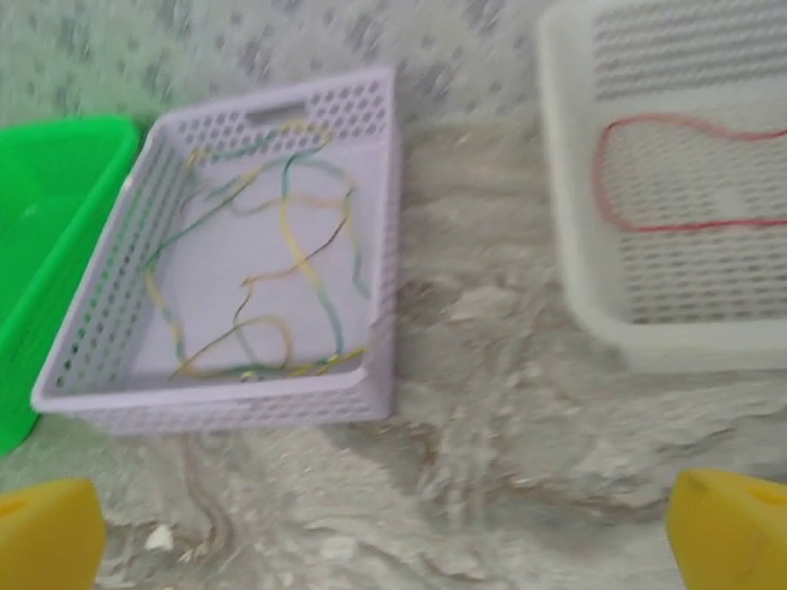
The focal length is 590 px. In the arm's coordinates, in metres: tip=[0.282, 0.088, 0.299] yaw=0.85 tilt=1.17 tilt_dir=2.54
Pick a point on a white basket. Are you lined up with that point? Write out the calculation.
White basket: pixel (109, 369)
Spot straight below the gripper: below the picture
Gap right in the picture ~ -0.294 m
Gap up in the picture ~ 0.224 m
Picture right, in the arm's axes = (cos(yaw), sin(yaw)) = (cos(0.85), sin(0.85)) = (0.660, 0.751)
Picture up, in the arm's axes = (-sin(yaw), cos(yaw)) = (-0.751, 0.660)
Move = gap right * picture right + gap up * picture up = -0.294 * (0.660, 0.751) + 0.224 * (-0.751, 0.660) = (-0.362, -0.073) m
Goal = tip + move = (0.282, 0.088) + (-0.362, -0.073) = (-0.080, 0.015) m
Length of the move = sqrt((-0.362)**2 + (-0.073)**2) = 0.369 m
Lined up (within 0.02 m)? 0.369 >= 0.02, so no
